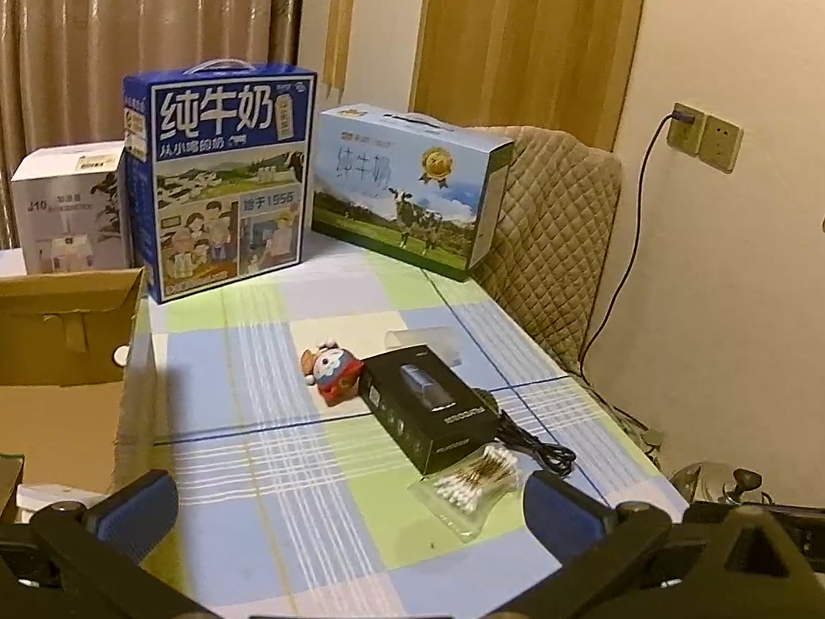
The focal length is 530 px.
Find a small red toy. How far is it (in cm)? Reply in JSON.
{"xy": [328, 368], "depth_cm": 51.8}
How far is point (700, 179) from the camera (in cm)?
82.2
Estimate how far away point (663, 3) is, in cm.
77.2
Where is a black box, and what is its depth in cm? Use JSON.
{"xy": [419, 400], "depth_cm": 48.1}
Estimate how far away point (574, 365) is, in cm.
117.2
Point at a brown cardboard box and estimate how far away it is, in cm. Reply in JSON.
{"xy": [9, 365], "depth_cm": 46.8}
